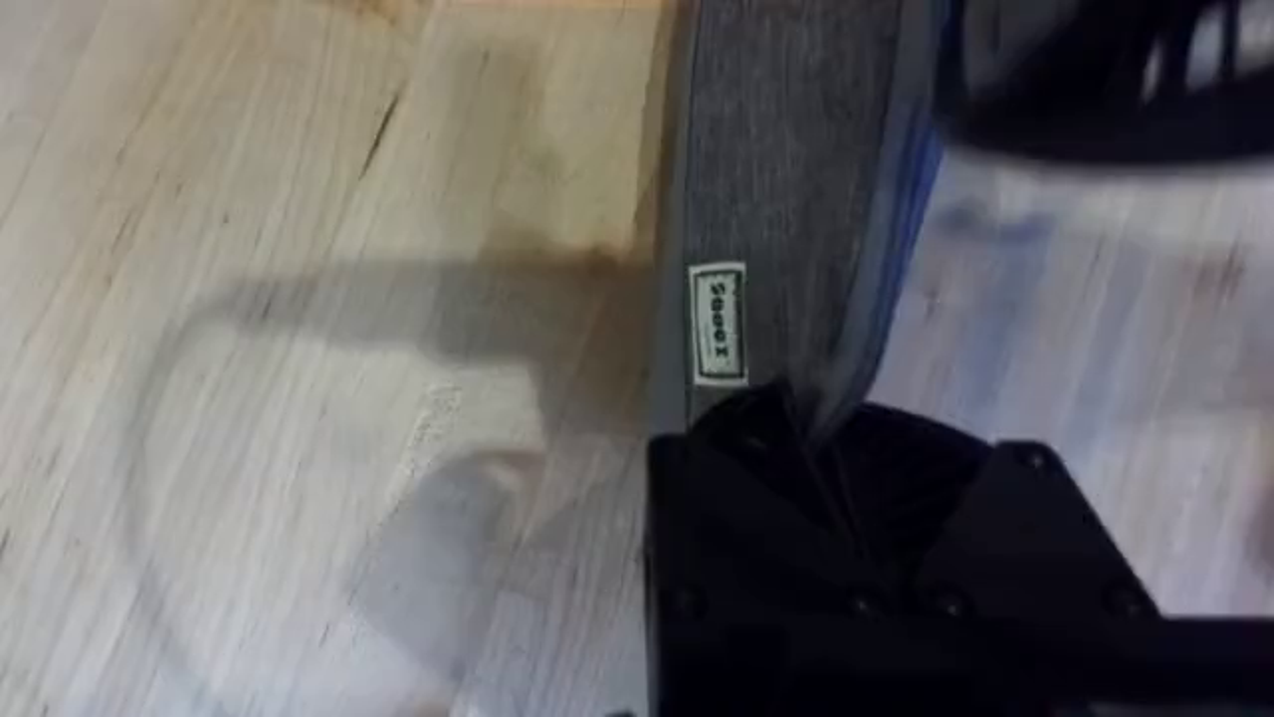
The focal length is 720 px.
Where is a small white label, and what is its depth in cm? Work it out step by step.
Location: (717, 323)
Opposite edges: (716, 263), (718, 387)
Apparent size = sqrt((718 - 716)^2 + (387 - 263)^2) = 124 px
Physical size: about 3.6 cm
Distance = focal length * physical size / apparent size = 720 * 3.6 / 124 = 20.9 cm
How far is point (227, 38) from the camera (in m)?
0.24
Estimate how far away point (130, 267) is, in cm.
22.9
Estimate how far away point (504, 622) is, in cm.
24.4
